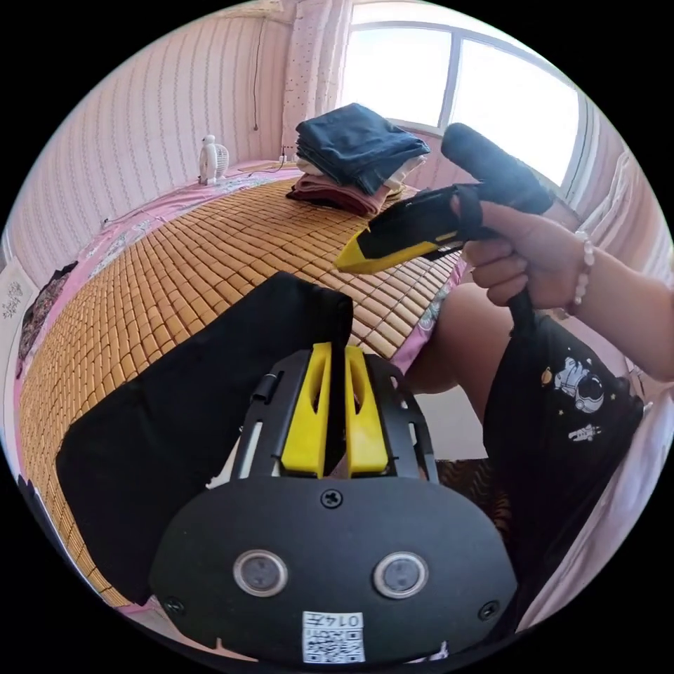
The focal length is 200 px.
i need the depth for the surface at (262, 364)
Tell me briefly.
19.7 centimetres from the camera.
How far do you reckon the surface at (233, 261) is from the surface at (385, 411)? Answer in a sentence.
It comes to 34.9 centimetres.
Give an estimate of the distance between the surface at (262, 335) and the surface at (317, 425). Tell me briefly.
Somewhere around 16.4 centimetres.
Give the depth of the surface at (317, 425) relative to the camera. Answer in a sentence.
It's 7.2 centimetres away.
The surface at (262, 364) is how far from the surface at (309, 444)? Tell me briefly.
Around 14.9 centimetres.
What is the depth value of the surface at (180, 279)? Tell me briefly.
Around 27.8 centimetres.
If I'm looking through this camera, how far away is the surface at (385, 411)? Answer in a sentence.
The camera is 7.8 centimetres from the surface at (385, 411).
